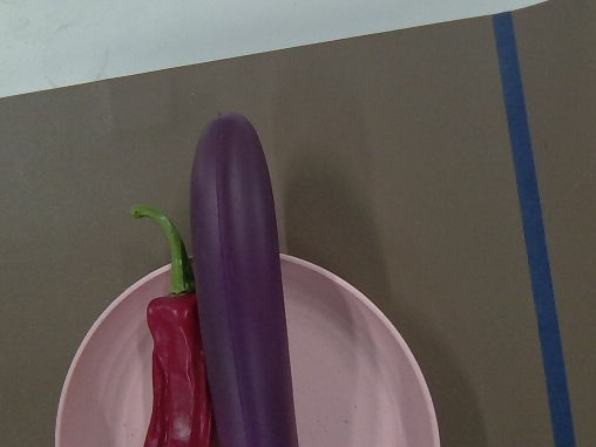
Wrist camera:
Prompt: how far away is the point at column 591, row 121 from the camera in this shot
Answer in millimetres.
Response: 285 millimetres

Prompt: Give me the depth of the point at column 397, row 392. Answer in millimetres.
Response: 279 millimetres

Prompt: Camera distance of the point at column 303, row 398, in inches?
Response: 11.6 inches

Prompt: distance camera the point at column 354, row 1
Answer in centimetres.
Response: 42.2 centimetres

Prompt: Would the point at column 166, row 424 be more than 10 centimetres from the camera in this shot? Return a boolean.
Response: true

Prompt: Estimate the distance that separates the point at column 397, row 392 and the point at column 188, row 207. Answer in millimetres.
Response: 158 millimetres

